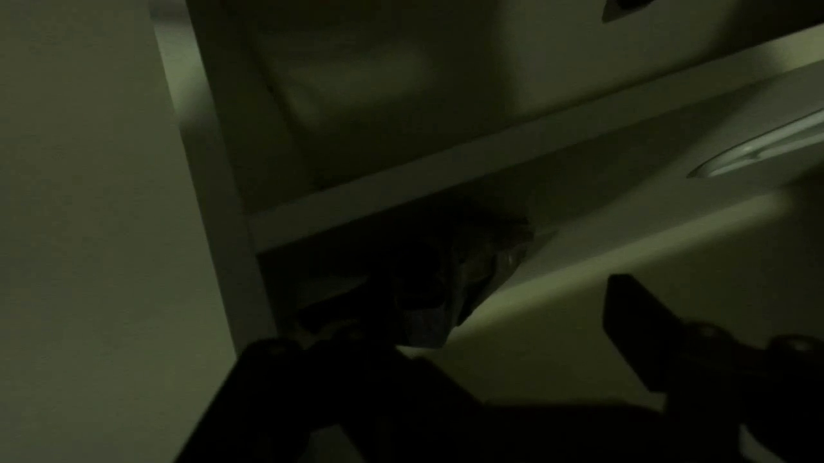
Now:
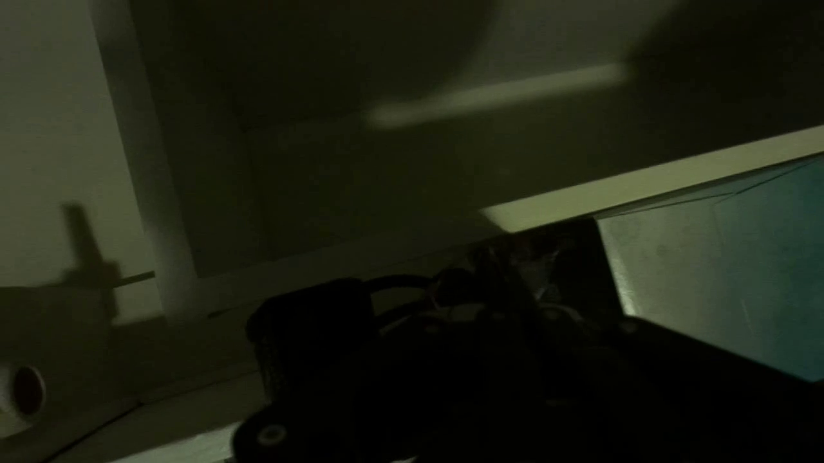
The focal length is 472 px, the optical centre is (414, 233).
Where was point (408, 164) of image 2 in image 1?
[551, 350]
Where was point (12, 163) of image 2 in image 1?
[155, 404]
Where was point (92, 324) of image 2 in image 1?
out of view
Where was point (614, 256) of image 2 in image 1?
out of view
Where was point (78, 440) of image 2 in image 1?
out of view
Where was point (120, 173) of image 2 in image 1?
hidden
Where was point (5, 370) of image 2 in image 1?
out of view
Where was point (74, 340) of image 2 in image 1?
out of view
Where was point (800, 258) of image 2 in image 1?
out of view
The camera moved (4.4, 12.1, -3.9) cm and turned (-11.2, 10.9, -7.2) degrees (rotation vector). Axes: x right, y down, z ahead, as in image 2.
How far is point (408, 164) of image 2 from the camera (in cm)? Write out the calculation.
In image 1: (551, 350)
Lens distortion: small
Without the rotation = (551, 350) rotated by (11.2, -10.9, 7.2) degrees = (446, 263)
Parallax in y = 263 - 164 = 99 px
Pixels from centre = 263 - 233 = 30 px
Depth = (focal length * move down - pixels from centre * move ahead) / parallax = (472 * 12.1 - 30 * (-3.9)) / 99 = (5711.2 - (-117)) / 99 = 5828.2 / 99 = 58.9 cm
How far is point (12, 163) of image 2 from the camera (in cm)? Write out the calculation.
In image 1: (155, 404)
Lens distortion: small
Without the rotation = (155, 404) rotated by (11.2, -10.9, 7.2) degrees = (23, 279)
Parallax in y = 279 - 163 = 116 px
Pixels from centre = 279 - 233 = 46 px
Depth = (focal length * move down - pixels from centre * move ahead) / parallax = (472 * 12.1 - 46 * (-3.9)) / 116 = (5711.2 - (-179.4)) / 116 = 5890.6 / 116 = 50.8 cm
